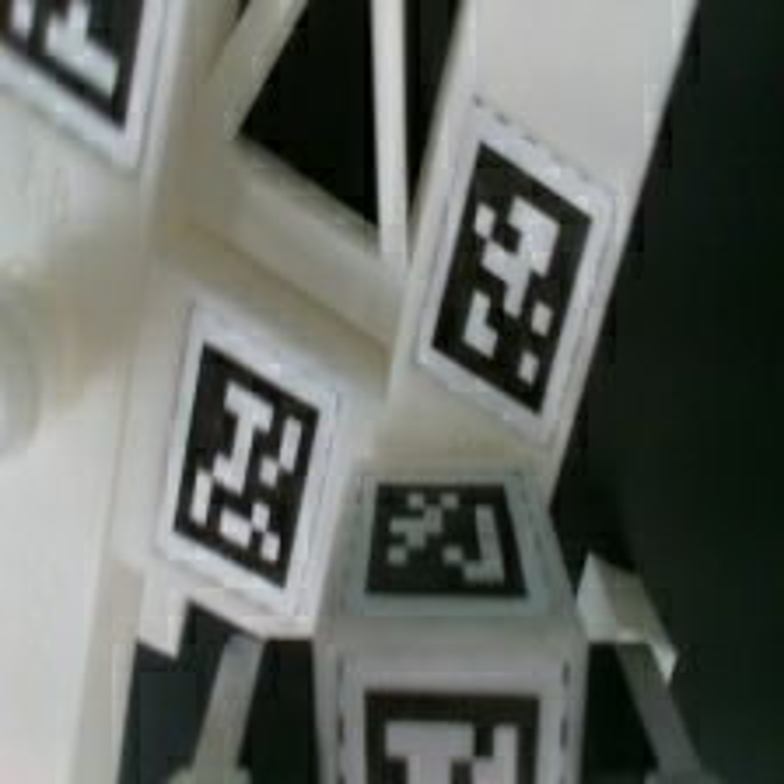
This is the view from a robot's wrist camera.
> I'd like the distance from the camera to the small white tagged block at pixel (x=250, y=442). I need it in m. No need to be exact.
0.09
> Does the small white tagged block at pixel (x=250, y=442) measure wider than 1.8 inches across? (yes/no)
No
